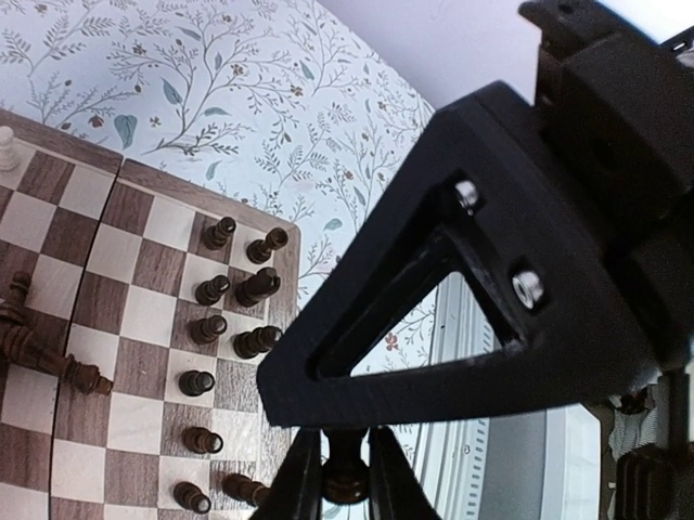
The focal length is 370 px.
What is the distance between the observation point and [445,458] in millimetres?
334

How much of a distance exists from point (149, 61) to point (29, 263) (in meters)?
0.217

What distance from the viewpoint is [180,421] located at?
0.580 ft

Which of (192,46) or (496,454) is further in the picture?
(496,454)

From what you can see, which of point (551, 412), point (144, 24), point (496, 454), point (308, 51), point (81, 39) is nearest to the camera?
point (81, 39)

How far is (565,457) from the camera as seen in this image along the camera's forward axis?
0.453 metres

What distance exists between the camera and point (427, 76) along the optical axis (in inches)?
25.58

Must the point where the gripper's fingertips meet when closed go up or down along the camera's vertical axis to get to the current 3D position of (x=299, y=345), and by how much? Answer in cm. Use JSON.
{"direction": "up", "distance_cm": 3.2}

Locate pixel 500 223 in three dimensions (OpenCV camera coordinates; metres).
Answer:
(0.027, -0.005, 0.060)

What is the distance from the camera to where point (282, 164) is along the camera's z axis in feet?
1.098

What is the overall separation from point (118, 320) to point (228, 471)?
4.19 inches

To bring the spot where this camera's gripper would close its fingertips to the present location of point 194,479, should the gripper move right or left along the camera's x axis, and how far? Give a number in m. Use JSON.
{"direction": "left", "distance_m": 0.083}

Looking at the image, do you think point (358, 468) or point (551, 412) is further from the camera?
point (551, 412)

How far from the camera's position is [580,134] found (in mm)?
50

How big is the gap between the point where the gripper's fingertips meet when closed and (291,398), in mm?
29

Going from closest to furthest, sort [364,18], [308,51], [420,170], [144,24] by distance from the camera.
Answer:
[420,170], [144,24], [308,51], [364,18]

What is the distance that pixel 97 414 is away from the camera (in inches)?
5.83

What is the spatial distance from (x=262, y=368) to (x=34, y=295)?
6.15 inches

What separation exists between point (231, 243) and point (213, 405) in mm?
107

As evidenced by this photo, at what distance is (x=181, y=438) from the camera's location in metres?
0.173

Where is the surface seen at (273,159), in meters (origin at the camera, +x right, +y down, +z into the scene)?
(-0.065, -0.088, 0.329)

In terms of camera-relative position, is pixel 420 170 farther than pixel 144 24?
No

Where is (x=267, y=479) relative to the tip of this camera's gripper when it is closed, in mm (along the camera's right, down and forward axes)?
(-48, 86, 102)

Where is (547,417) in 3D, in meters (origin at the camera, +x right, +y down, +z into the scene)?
(0.342, 0.275, 0.519)

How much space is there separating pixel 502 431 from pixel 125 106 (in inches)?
21.48

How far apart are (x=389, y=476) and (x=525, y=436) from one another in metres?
0.512

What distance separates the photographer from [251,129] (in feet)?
1.064
